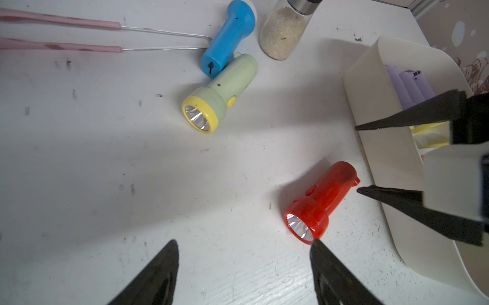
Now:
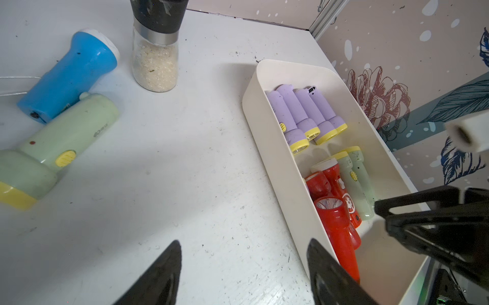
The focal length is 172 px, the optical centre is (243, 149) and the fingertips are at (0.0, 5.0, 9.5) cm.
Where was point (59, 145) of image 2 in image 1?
[231, 90]
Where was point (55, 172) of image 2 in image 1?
[225, 111]
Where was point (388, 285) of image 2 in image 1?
out of view
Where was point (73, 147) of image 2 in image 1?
[236, 94]
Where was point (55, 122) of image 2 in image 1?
[226, 72]
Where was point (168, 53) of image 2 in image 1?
[300, 22]
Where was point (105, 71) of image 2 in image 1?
[245, 36]
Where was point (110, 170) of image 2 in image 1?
[248, 119]
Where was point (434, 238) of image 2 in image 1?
out of view
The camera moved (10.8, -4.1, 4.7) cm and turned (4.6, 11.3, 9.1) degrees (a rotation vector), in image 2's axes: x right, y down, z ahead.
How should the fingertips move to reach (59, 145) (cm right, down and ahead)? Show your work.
Match in image 1: (231, 90)
Lens distortion: small
Corrected for the turn = (231, 90) rotated by (-4.6, -11.3, -9.1) degrees = (188, 108)
Disparity in x = 188 - 59 = 129 px
Pixels from centre = 188 - 243 = -55 px
Depth = (focal length × move right - pixels from centre × move ahead) / disparity = (172 × 10.8 - (-55) × 4.7) / 129 = (1857.6 - (-258.5)) / 129 = 2116.1 / 129 = 16.4 cm
Right of the camera = (x - centre x) × depth / focal length = (59 - 243) × 16.4 / 172 = -17.5 cm
Down from the camera = (y - centre y) × depth / focal length = (145 - 149) × 16.4 / 172 = -0.4 cm
From the fingertips = (right, down, depth) - fingertips = (-17.5, -0.4, 16.4) - (0.0, 5.0, 9.5) = (-17.5, -5.4, 6.9) cm
Would closing now pinch that exact spot? no
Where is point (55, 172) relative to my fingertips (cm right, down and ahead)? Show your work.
Match in image 1: (225, 111)
Lens distortion: small
Corrected for the turn = (225, 111) rotated by (-4.6, -11.3, -9.1) degrees = (185, 130)
Disparity in x = 185 - 55 = 130 px
Pixels from centre = 185 - 243 = -58 px
Depth = (focal length × move right - pixels from centre × move ahead) / disparity = (172 × 10.8 - (-58) × 4.7) / 130 = (1857.6 - (-272.6)) / 130 = 2130.2 / 130 = 16.4 cm
Right of the camera = (x - centre x) × depth / focal length = (55 - 243) × 16.4 / 172 = -17.9 cm
Down from the camera = (y - centre y) × depth / focal length = (172 - 149) × 16.4 / 172 = 2.2 cm
From the fingertips = (right, down, depth) - fingertips = (-17.9, 2.2, 16.4) - (0.0, 5.0, 9.5) = (-17.9, -2.8, 6.9) cm
Would closing now pinch that exact spot? no
